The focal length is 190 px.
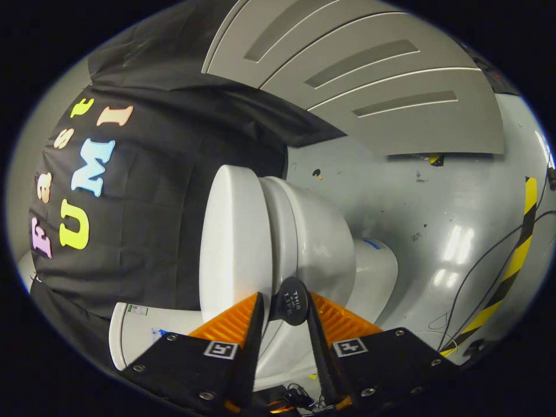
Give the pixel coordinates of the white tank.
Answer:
(141,333)

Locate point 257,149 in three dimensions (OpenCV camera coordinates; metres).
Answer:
(-0.151, -0.491, 1.280)

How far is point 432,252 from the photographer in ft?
1.184

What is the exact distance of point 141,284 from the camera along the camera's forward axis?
0.856 m

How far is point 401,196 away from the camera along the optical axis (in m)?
0.495

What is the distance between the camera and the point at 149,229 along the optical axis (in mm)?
920

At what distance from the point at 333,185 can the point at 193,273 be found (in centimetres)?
104.0

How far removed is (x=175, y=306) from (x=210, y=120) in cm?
146.9

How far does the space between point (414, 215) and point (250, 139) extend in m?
1.160

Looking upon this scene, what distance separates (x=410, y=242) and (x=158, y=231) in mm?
1225

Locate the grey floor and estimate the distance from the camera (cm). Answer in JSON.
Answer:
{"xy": [431, 220], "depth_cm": 38.6}

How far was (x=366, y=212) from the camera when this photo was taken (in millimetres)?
602

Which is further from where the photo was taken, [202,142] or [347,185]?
[202,142]

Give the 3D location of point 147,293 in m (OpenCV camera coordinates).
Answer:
(-0.880, 0.642, 0.873)

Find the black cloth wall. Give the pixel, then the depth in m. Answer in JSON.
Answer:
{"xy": [152, 220], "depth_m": 0.931}

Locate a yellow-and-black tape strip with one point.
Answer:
(515, 266)

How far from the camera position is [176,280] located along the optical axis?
3.276 ft

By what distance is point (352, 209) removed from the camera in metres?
0.660

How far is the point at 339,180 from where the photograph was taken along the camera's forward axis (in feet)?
2.439

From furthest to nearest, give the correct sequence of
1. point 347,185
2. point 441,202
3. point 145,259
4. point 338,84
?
point 145,259, point 347,185, point 441,202, point 338,84

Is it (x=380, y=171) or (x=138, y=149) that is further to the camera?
(x=138, y=149)
